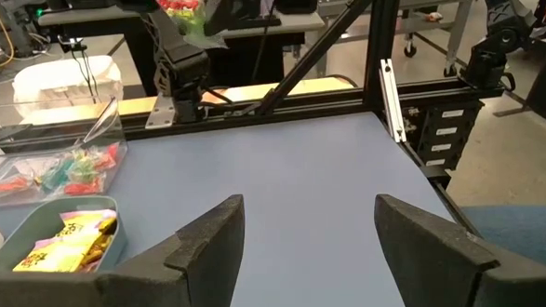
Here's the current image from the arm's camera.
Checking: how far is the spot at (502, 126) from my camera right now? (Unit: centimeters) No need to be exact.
198 cm or so.
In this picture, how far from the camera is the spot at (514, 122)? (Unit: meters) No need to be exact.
That's 2.00 m.
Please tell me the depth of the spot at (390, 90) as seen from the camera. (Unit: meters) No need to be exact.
It's 0.54 m away.
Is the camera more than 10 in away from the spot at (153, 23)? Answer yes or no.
yes
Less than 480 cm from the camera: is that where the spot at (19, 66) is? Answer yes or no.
yes
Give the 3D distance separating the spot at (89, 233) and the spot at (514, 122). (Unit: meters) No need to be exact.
The distance is about 2.52 m.
